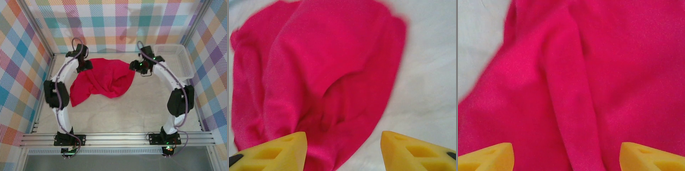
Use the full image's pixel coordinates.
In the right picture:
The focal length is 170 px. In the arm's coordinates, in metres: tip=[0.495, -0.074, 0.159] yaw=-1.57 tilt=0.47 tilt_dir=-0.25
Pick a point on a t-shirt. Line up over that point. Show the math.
T-shirt: at (603, 68)
Going straight down, the gripper lands at: (553, 115)
Error right in the image ≈ 0.063 m
Error up in the image ≈ 0.058 m
Image right, in the arm's axes = (cos(yaw), sin(yaw)) = (cos(-1.57), sin(-1.57)) = (0.001, -1.000)
Image up, in the arm's axes = (-sin(yaw), cos(yaw)) = (1.000, 0.001)
Move = error right × image right + error up × image up = 0.063 × (0.001, -1.000) + 0.058 × (1.000, 0.001) = (0.058, -0.063) m
New position = tip + move = (0.495, -0.074) + (0.058, -0.063) = (0.553, -0.137) m
Length of the move = √(0.058² + (-0.063)²) = 0.086 m
Lined up already (within 0.02 m)? 0.086 ≥ 0.02, so no
